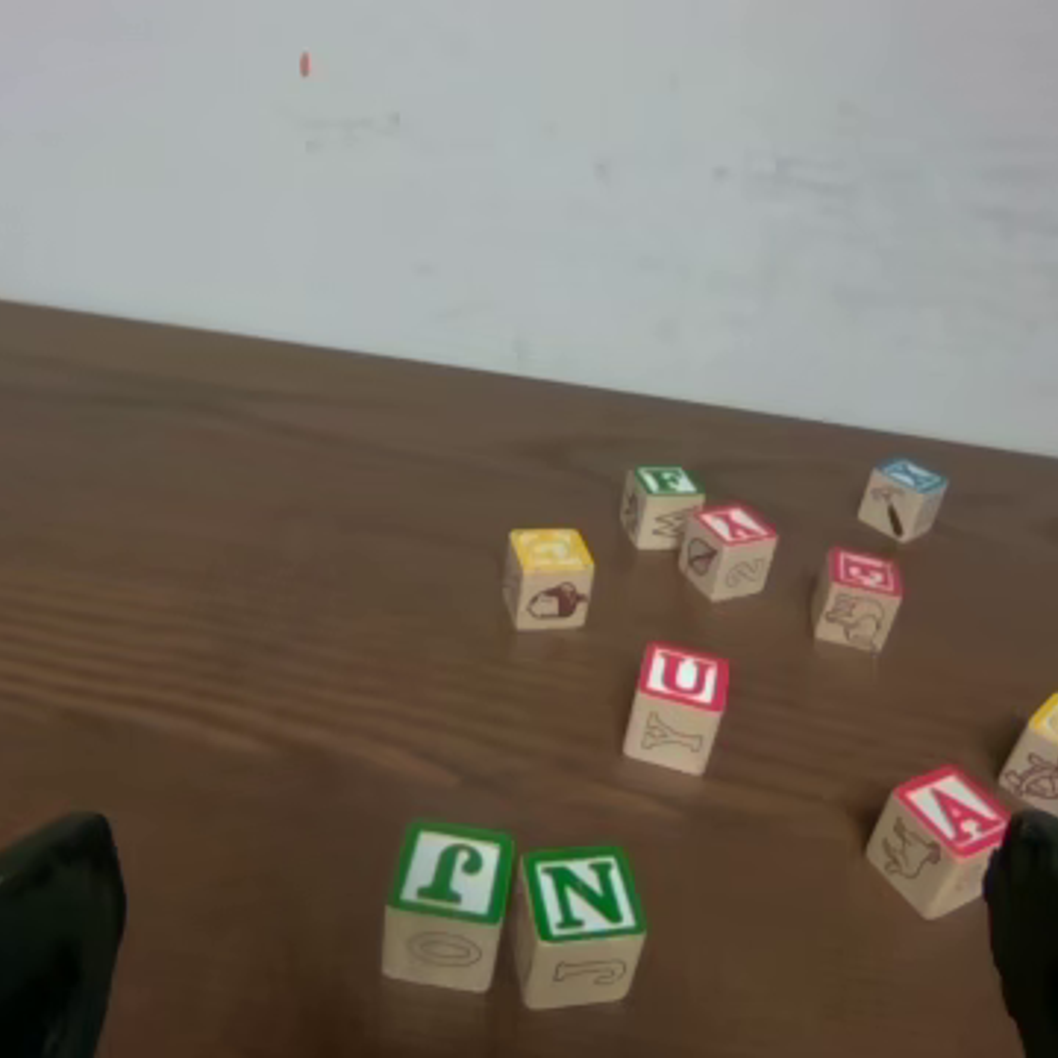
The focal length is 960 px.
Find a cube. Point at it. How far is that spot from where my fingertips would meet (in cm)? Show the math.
Where the fingertips would meet: at (537, 868), depth: about 9.5 cm
Cube: at (445, 909), depth: about 24.4 cm
Forward = object depth - fingertip depth = 24.4 - 9.5 = 14.9 cm
Right of the fingertips: about -2.5 cm
Down from the fingertips: about 6.3 cm
Distance = sqrt(forward^2 + right^2 + down^2) = sqrt(14.9^2 + (-2.5)^2 + 6.3^2) = 16.4 cm
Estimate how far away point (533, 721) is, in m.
0.350
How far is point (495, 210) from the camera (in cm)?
56.2
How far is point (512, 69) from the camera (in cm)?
52.2
